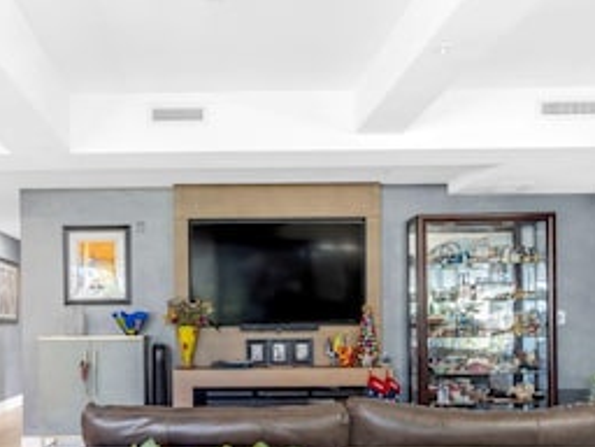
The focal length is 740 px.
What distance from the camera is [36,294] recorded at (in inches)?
245

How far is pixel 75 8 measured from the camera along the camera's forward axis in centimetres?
341

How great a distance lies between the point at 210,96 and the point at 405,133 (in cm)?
127

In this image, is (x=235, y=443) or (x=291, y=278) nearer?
(x=235, y=443)

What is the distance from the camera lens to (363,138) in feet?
16.3

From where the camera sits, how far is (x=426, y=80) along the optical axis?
387 centimetres

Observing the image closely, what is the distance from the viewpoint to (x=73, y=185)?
6.20 meters

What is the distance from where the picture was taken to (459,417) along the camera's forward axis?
281cm

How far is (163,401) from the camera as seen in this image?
240 inches

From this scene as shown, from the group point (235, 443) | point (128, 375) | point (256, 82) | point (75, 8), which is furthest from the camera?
point (128, 375)

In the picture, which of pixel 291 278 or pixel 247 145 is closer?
pixel 247 145

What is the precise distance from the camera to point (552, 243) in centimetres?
641

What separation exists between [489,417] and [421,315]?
3618 mm

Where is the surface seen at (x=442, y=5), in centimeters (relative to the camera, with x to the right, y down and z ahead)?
(55, -84, 318)

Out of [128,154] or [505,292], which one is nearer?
[128,154]

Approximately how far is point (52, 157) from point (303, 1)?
219cm

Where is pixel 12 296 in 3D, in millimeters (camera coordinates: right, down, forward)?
(-3651, 925, 9063)

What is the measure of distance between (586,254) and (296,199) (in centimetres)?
264

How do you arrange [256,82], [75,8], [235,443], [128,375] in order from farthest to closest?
[128,375], [256,82], [75,8], [235,443]

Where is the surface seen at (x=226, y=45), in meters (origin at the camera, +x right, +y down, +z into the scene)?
(-0.39, -0.91, 4.02)

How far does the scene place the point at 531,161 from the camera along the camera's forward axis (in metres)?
5.43

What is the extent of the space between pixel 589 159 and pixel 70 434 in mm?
4394

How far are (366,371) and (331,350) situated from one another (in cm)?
45
